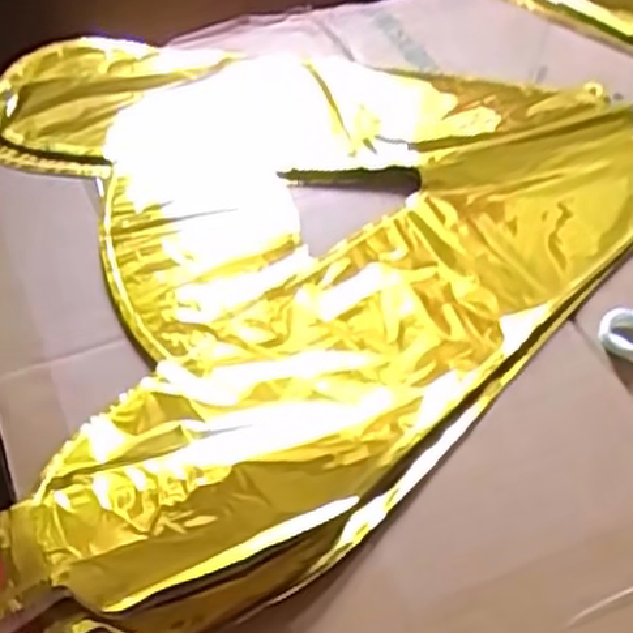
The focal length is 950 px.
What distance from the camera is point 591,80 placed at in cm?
58.1

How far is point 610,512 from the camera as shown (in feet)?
1.185

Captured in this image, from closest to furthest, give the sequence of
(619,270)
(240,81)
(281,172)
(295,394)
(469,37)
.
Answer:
(295,394), (619,270), (281,172), (240,81), (469,37)

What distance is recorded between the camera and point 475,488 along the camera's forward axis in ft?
1.212

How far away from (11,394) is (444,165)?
25.2 cm

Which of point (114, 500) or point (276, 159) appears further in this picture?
point (276, 159)

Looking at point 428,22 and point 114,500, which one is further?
point 428,22

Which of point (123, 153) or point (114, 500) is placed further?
point (123, 153)

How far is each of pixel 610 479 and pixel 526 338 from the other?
0.079 metres

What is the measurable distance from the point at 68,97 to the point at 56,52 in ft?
0.157

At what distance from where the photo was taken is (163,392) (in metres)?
0.405

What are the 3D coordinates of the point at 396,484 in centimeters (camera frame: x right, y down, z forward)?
(3.1, 6.6, 37.0)

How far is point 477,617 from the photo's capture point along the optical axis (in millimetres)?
330

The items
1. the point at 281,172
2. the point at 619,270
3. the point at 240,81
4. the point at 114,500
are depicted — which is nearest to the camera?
the point at 114,500

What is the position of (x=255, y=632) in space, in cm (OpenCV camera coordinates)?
(-2.1, 11.0, 32.2)

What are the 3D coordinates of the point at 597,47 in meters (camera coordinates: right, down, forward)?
(0.175, -0.166, 0.630)

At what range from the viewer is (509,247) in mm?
475

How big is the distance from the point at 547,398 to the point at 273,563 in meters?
0.145

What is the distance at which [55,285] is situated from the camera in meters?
0.461

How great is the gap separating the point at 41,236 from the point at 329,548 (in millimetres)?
243

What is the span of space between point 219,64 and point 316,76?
0.217ft

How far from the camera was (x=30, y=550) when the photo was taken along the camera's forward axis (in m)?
0.344

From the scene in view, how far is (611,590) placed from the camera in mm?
338
